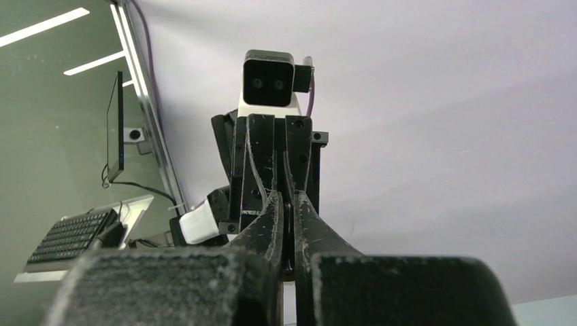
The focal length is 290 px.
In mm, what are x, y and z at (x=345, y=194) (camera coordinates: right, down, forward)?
(131, 73, 705)

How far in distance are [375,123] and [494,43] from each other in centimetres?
30.2

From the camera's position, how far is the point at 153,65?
71.7cm

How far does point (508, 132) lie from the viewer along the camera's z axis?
25.51 inches

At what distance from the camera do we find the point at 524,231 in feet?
2.19

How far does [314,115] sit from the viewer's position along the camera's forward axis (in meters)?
0.69

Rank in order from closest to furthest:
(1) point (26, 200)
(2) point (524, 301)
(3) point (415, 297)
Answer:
(3) point (415, 297)
(2) point (524, 301)
(1) point (26, 200)

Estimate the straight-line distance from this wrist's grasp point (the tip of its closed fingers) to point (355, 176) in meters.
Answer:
0.57

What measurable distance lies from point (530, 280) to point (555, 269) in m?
0.12

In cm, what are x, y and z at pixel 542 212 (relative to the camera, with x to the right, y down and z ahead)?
(57.4, 11.1, 66.0)

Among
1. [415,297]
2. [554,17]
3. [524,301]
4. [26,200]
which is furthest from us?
[26,200]

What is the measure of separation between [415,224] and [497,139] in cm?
26.4

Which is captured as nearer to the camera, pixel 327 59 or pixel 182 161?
pixel 327 59

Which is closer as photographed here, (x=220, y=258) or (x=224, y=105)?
(x=220, y=258)

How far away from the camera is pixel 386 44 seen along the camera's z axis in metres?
0.65

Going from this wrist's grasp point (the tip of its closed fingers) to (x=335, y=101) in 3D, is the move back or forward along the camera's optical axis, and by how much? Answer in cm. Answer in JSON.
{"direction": "forward", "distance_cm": 53.2}

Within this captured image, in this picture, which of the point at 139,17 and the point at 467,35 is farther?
the point at 139,17

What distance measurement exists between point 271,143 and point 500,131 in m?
0.66

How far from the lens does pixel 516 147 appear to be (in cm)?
65.0

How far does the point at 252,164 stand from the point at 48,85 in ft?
3.00

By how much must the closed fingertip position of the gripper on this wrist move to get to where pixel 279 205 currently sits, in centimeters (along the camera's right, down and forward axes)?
(-0.4, 0.0, -3.1)

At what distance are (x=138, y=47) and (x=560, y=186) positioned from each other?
1.02 meters

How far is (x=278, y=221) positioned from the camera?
3.98 inches

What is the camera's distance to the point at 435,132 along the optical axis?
665mm

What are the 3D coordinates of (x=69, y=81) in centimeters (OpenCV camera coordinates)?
(-60.7, -22.8, 79.3)

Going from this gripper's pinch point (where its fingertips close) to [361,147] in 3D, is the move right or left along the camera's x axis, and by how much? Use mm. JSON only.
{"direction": "right", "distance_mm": 167}

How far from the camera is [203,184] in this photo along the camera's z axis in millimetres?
743
